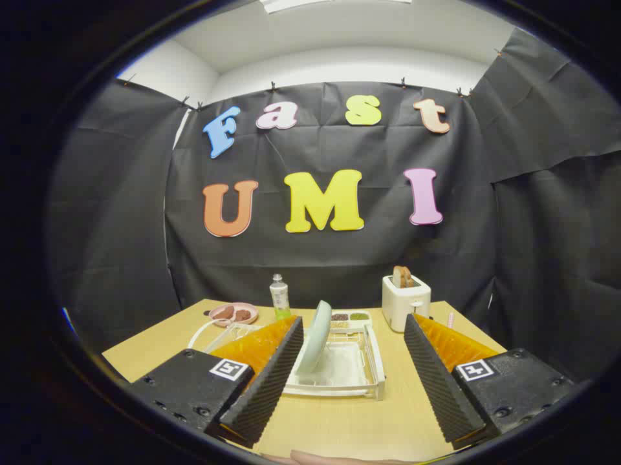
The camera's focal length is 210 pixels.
Work out how far the small bottle at <279, 296> is from the camera's viewpoint. Use a full sentence. The distance between the lens and the small bottle at <279, 296> is 677 mm.
depth of the white toaster at <405, 301>
Use a full sentence. Along the camera's viewing axis, the white toaster at <405, 301> is 531 mm out.
What depth would a depth sensor at the camera report for the spot at <239, 319>? Use a full sentence. Along the camera's viewing axis, the spot at <239, 319> is 693 mm out.
At what distance from the camera does the spot at <424, 213> appear? Use a full sentence. In this image, the depth of the spot at <424, 213> is roughly 858 mm.
distance from camera to the spot at <297, 266>? Use a full sentence. The camera depth at the spot at <297, 266> is 935 mm.
Estimate the distance that separates the small bottle at <279, 296> and the white toaster at <405, 301>. Use a full sentence. The Euclidean distance from the small bottle at <279, 296> to the white toaster at <405, 301> measures 409 mm.
Let me know the depth of the spot at <477, 273>. Use a full sentence. From the viewpoint of this photo, the spot at <477, 273> is 786 mm away.
What depth would a depth sensor at the camera report for the spot at <323, 264>? Use a full sentence. The spot at <323, 264> is at a depth of 920 mm.
